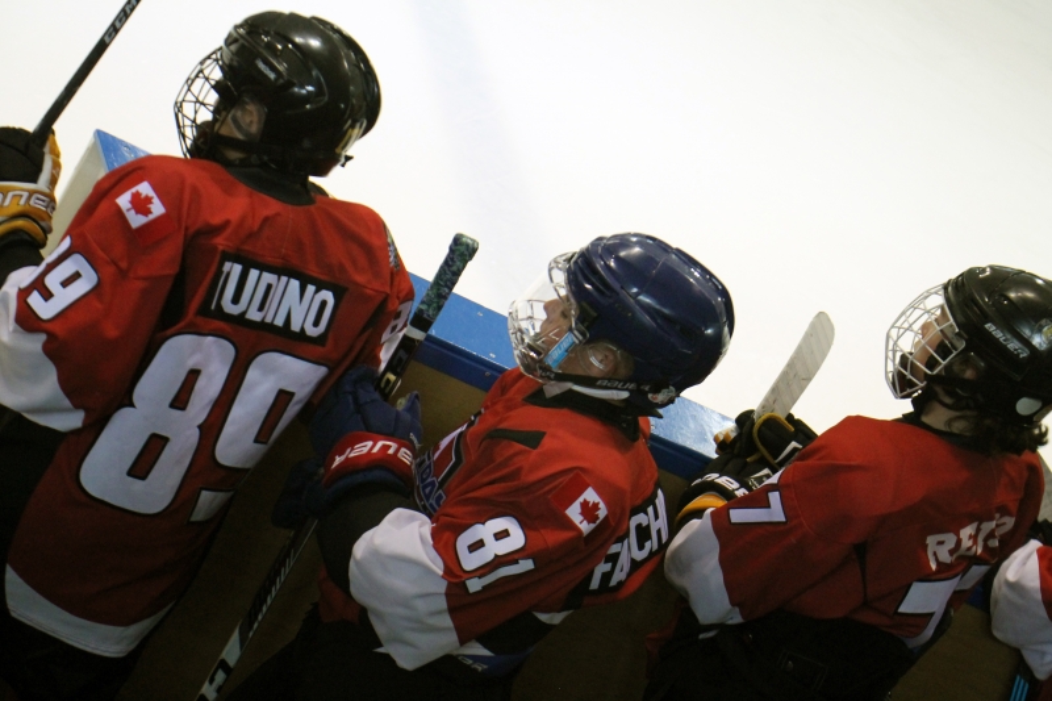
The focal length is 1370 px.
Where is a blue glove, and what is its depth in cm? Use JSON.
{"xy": [347, 450], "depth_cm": 163.2}
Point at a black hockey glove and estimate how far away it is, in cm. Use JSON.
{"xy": [765, 438], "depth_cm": 199.4}
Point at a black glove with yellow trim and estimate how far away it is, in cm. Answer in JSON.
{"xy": [744, 460], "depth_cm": 202.0}
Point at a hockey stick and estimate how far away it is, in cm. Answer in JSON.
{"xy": [387, 388], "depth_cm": 184.4}
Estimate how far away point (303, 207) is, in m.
1.611
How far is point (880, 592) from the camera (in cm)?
175.7
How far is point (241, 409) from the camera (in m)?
1.648
